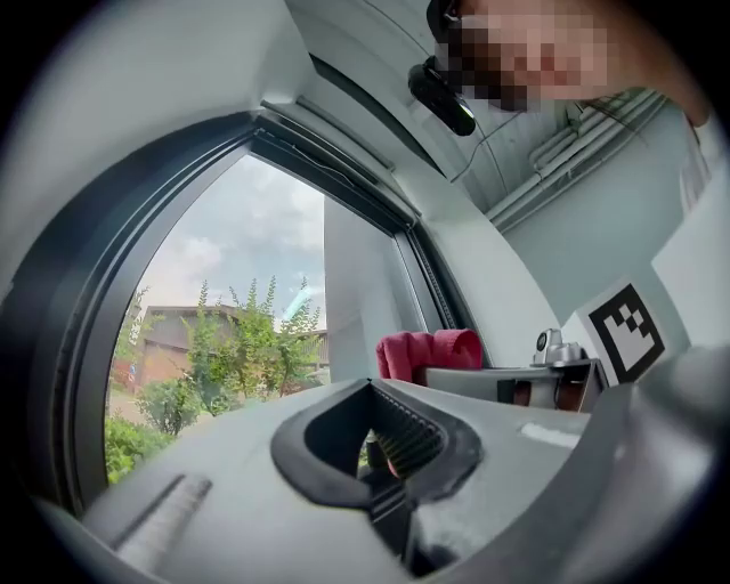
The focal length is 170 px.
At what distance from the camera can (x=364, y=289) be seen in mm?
956

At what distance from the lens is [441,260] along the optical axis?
2.016 ft

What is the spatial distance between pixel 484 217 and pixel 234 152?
2.555ft

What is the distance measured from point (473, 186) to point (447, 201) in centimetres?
145.5

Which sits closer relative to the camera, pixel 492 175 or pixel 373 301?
pixel 373 301

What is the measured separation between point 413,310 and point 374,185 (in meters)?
0.489

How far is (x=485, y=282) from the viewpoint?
48.9 cm

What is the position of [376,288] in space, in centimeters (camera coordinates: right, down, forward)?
(5.3, -1.9, 86.7)

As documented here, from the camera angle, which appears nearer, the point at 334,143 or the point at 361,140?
the point at 334,143

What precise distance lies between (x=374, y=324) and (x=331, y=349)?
0.455 m

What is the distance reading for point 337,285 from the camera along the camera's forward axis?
4.060 ft

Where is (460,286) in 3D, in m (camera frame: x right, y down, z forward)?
(0.324, -0.017, 0.552)

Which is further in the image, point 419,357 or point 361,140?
point 361,140

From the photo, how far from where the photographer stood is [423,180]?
2.646 ft

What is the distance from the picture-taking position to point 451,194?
66.1 cm

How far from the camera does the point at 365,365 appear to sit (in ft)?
2.647

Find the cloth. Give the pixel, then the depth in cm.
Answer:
(429,351), 14.5 cm

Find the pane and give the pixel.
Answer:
(228, 343)

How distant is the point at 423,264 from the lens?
0.612 m
